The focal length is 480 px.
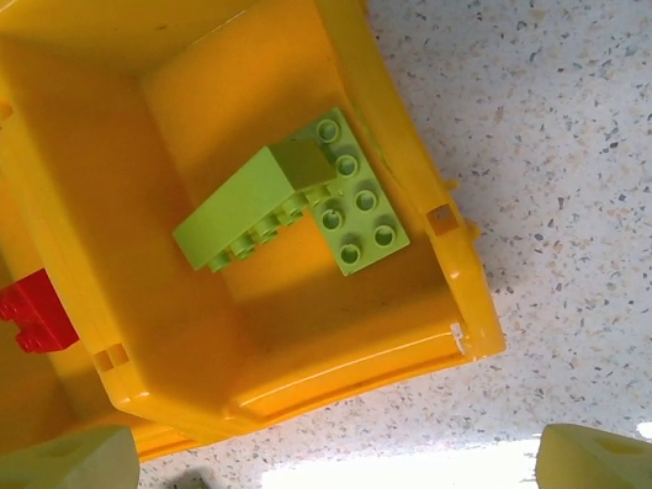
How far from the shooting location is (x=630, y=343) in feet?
0.627

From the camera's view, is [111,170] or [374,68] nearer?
[374,68]

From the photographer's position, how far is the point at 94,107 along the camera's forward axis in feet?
0.623

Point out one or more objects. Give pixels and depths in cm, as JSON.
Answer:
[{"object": "yellow bin", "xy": [339, 382], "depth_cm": 18.6}]

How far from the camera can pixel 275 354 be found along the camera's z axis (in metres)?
0.216

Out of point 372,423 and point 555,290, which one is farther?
point 372,423

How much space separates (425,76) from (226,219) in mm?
99

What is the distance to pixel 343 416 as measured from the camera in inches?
8.99

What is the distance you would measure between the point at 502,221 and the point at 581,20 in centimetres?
7.9

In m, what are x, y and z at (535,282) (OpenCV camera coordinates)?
(0.087, 0.016, 0.198)

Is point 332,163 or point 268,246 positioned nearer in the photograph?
point 332,163

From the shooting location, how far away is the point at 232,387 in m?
0.195

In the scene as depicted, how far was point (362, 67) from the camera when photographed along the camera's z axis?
0.130 meters

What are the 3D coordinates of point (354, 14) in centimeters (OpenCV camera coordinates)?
(0.7, -6.0, 12.9)

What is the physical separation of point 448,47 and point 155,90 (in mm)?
132

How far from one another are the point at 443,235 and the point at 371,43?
54mm

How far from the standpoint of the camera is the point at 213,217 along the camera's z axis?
0.611 ft

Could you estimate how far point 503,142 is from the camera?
19.5cm
